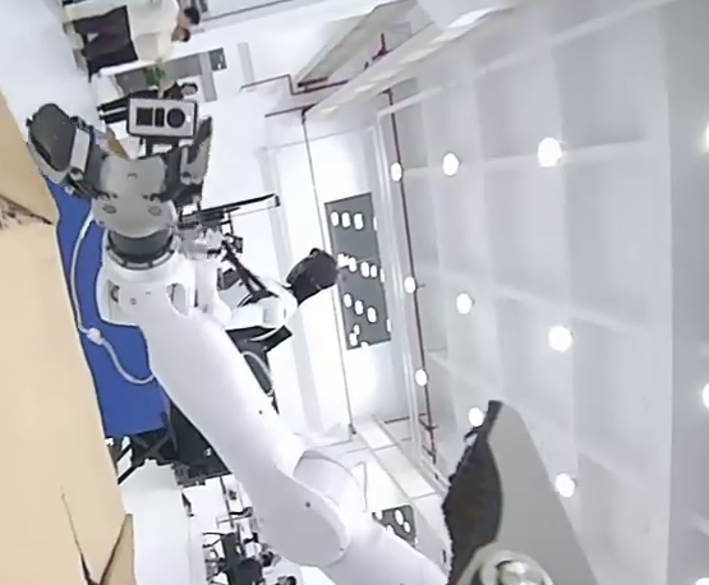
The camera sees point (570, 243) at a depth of 638 cm.
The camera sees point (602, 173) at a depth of 593 cm.
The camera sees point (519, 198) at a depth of 691 cm.
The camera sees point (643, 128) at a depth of 550 cm.
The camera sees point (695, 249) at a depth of 537 cm.
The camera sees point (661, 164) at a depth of 540 cm.
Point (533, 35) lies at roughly 649 cm from the camera.
